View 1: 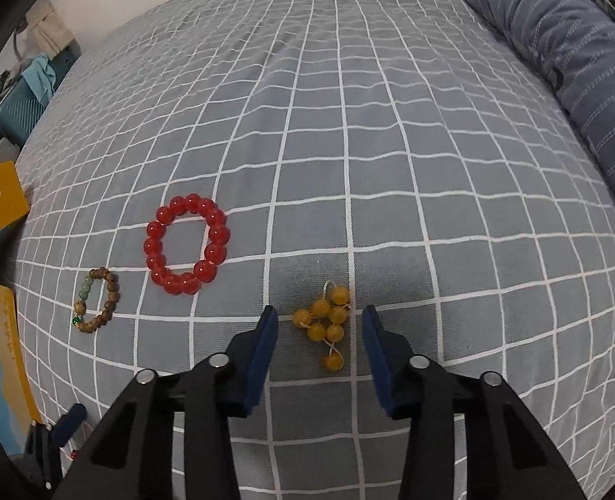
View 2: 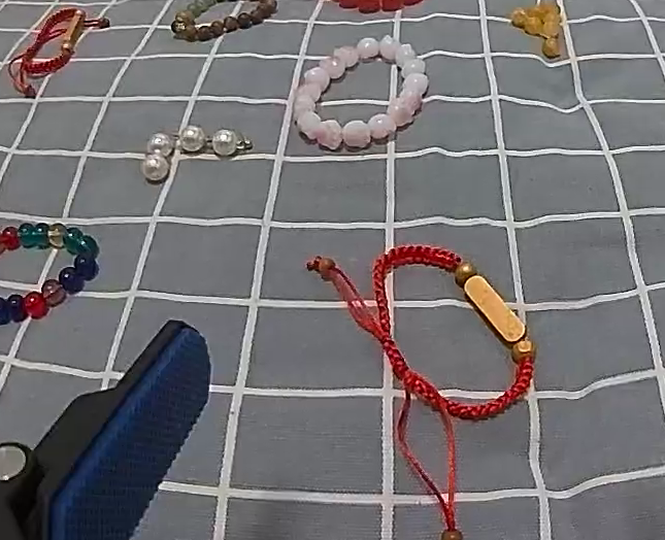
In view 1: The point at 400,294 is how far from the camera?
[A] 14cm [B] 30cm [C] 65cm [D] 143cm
A
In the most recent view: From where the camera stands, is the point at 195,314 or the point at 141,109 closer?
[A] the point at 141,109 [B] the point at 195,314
B
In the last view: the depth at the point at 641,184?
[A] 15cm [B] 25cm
B
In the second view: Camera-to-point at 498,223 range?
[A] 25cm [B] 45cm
A
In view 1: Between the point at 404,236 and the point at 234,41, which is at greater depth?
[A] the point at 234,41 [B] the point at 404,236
A
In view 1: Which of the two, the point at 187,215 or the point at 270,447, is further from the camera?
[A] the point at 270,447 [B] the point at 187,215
B
